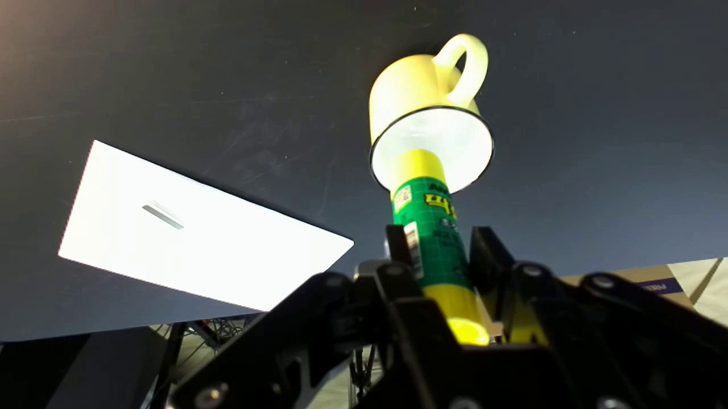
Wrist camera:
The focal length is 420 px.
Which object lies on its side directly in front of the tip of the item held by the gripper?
A yellow mug
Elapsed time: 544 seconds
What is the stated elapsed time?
544 seconds
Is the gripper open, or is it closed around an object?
The gripper is closed around a green and yellow tube.
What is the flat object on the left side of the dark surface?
A white rectangular panel
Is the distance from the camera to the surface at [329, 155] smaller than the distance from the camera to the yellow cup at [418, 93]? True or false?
False.
